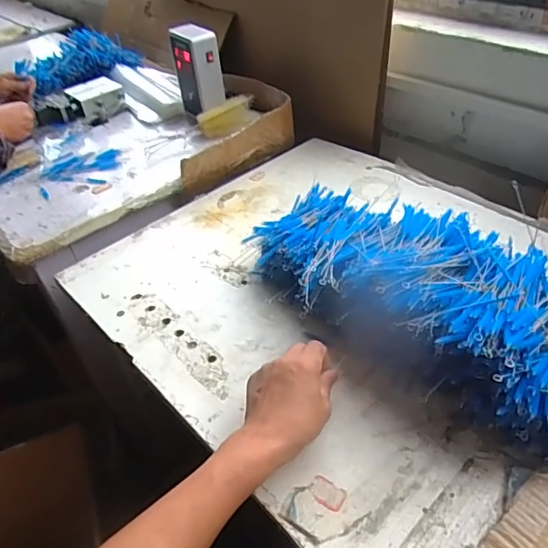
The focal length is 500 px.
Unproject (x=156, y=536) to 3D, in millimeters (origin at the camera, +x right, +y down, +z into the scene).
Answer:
(-90, 200, 377)

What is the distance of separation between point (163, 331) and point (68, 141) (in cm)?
70.5

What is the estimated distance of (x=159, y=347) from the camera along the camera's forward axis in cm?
65.6

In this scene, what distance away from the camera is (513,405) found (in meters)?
0.455

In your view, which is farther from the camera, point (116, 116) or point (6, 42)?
point (6, 42)

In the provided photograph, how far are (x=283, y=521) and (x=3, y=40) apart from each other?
7.409 feet

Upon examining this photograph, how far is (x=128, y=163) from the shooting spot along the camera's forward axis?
1041mm

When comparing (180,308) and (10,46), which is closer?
(180,308)

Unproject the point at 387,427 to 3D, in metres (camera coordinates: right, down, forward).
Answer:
(0.123, 0.166, 0.535)

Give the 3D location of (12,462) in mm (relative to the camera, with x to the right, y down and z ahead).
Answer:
(-431, 311, 816)

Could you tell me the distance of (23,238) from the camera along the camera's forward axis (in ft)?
2.795

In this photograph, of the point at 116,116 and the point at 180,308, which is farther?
the point at 116,116

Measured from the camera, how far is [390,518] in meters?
0.466

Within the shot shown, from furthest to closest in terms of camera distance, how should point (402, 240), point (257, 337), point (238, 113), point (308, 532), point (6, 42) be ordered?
point (6, 42) → point (238, 113) → point (257, 337) → point (402, 240) → point (308, 532)

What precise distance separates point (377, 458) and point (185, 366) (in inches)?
10.14

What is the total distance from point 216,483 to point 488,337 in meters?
0.277

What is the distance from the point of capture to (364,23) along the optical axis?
2.920ft

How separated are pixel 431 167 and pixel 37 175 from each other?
82.0 centimetres

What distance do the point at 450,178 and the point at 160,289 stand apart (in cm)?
62.7

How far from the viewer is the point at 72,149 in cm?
112.5

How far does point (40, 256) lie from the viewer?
823 mm

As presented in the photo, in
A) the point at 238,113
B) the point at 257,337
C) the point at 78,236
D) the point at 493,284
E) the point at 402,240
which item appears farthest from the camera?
the point at 238,113

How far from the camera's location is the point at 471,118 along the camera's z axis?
3.037 ft
